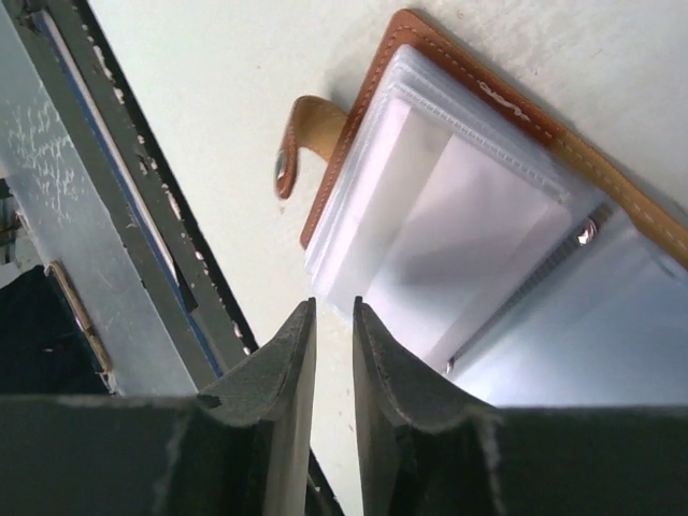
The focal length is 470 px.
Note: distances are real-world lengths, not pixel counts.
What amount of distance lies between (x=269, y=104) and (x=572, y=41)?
11.8 cm

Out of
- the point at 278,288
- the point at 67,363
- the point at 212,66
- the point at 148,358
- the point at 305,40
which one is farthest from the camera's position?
the point at 67,363

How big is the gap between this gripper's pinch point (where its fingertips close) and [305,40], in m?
0.095

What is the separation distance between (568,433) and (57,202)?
56.4 centimetres

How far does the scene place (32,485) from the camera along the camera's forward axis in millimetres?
29

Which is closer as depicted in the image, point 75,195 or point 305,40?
point 305,40

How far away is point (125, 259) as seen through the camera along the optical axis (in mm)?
393

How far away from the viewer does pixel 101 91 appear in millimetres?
304

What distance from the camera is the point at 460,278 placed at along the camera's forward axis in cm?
13.4

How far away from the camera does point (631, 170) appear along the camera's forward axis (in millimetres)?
107

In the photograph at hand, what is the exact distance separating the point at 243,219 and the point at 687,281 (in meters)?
0.189

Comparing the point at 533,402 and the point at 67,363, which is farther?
the point at 67,363

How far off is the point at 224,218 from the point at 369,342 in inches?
6.56

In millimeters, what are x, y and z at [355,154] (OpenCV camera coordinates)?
(3, -32, 145)

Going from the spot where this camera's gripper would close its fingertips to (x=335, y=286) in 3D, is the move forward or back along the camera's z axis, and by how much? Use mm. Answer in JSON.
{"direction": "forward", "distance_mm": 24}

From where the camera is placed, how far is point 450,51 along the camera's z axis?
12.3 cm

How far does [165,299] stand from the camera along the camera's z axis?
0.355 meters

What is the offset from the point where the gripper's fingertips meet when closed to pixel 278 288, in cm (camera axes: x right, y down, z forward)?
(-3.0, -0.1, 9.0)

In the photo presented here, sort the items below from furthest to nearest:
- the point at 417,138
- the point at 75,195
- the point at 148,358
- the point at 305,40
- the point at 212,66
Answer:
the point at 148,358 > the point at 75,195 > the point at 212,66 > the point at 305,40 > the point at 417,138

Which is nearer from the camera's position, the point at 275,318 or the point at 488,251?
the point at 488,251

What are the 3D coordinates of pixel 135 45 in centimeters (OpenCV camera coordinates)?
(-11.4, -11.6, 25.1)

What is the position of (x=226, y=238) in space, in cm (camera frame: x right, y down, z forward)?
(-6.6, -1.1, 25.9)

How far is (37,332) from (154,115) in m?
0.802

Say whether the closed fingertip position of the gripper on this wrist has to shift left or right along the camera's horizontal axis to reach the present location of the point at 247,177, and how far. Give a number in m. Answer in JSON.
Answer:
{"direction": "left", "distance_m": 0.042}

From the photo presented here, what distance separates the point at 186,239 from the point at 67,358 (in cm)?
74.4

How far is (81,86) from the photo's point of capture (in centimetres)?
32.6

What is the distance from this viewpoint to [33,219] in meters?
0.629
